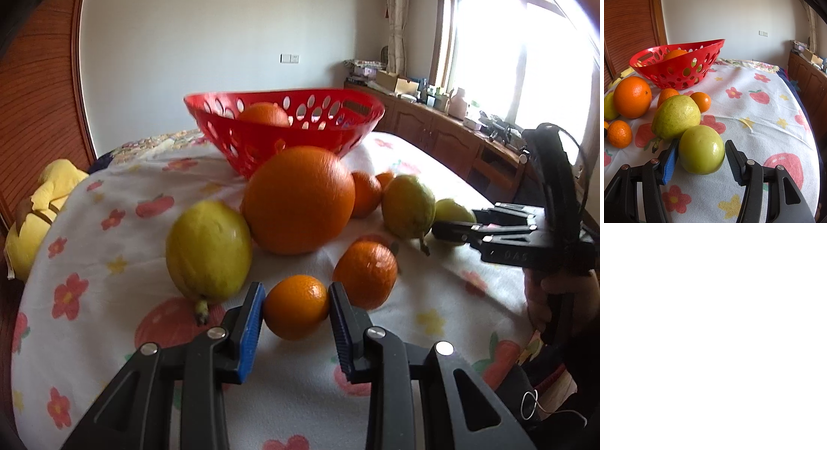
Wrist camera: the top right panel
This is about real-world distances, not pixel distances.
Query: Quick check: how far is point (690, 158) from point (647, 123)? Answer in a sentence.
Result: Point (690, 158) and point (647, 123) sit about 4.8 inches from each other.
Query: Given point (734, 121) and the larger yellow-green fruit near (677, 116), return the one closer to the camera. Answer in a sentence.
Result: In this photo, of point (734, 121) and the larger yellow-green fruit near (677, 116), the one closer to the camera is the larger yellow-green fruit near (677, 116).
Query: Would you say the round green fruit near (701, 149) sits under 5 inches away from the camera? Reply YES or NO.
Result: YES
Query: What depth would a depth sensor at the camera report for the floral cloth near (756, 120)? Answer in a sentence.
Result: As far as I can tell, the floral cloth near (756, 120) is 6.6 inches from the camera.
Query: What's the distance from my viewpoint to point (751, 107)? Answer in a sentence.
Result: From the viewpoint of this photo, point (751, 107) is 7.5 inches away.
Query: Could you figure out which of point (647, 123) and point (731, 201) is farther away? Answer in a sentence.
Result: Between point (647, 123) and point (731, 201), the more distant from the lens is point (647, 123).
